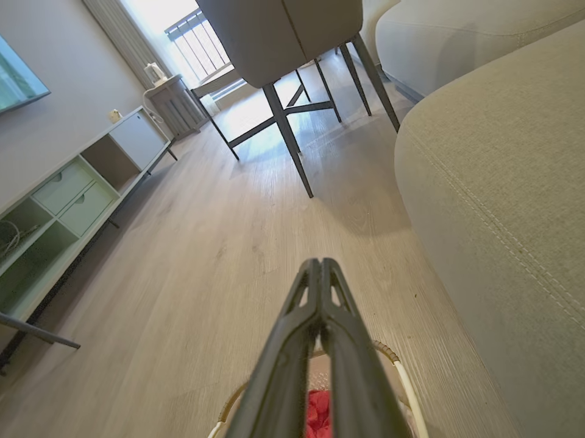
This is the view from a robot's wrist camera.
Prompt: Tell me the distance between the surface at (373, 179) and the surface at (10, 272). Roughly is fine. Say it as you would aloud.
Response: One hundred seventy-four centimetres.

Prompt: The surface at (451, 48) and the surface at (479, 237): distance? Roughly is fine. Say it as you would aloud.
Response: Sixty-seven centimetres.

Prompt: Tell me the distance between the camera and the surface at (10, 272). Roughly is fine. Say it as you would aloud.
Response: One hundred fifty centimetres.

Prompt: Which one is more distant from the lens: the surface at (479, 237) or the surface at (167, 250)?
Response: The surface at (167, 250).

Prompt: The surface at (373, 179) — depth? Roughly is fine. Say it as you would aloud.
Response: Ninety-nine centimetres.

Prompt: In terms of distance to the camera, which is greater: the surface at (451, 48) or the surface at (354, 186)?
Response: The surface at (354, 186).

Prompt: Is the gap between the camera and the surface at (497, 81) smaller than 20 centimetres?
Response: No.

